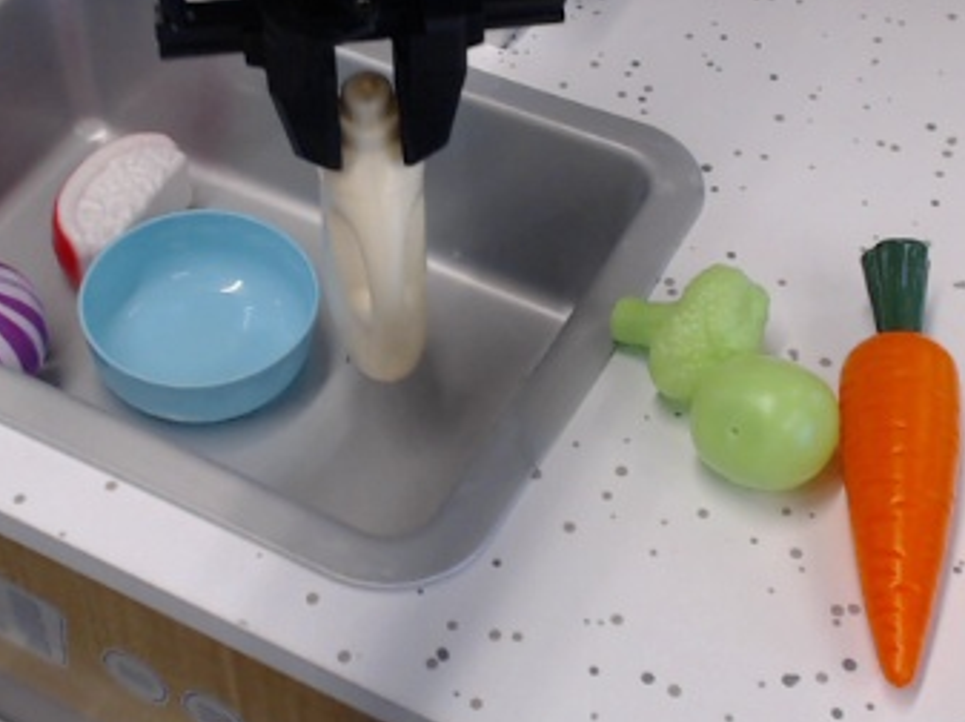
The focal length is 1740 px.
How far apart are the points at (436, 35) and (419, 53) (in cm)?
0.7
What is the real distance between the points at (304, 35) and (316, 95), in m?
0.018
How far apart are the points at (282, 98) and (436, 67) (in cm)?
3.9
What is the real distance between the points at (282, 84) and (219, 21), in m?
0.021
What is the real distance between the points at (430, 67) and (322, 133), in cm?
3.5
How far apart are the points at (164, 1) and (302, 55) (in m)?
0.035
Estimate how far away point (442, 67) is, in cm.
42.5
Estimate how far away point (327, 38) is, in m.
0.419
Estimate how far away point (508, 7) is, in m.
0.425
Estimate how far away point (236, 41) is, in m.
0.422
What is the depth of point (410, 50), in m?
0.419
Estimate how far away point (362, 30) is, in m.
0.425
